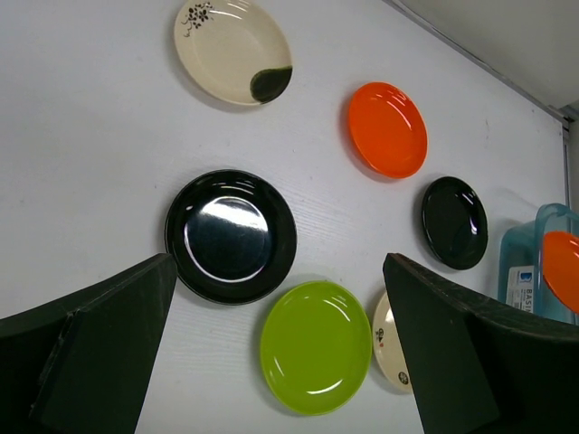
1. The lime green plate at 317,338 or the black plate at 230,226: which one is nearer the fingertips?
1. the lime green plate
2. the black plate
2. the black plate
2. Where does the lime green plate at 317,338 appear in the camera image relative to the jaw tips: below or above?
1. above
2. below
2. below
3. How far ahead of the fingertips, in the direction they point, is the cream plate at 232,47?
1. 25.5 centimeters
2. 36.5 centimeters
2. 36.5 centimeters
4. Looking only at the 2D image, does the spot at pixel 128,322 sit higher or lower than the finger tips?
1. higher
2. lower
2. lower
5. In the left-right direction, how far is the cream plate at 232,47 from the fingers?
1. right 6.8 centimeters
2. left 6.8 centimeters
2. left 6.8 centimeters
